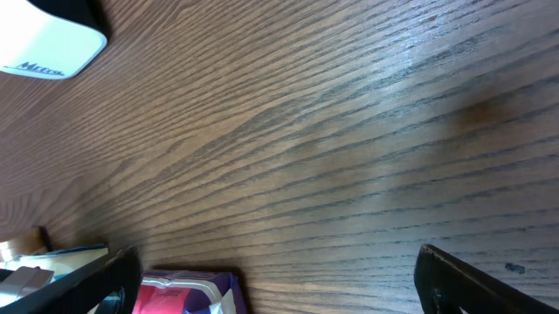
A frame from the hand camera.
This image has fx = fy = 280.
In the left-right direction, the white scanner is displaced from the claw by 0.165 m to the left.
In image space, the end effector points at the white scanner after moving up.
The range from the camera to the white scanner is 0.206 m.
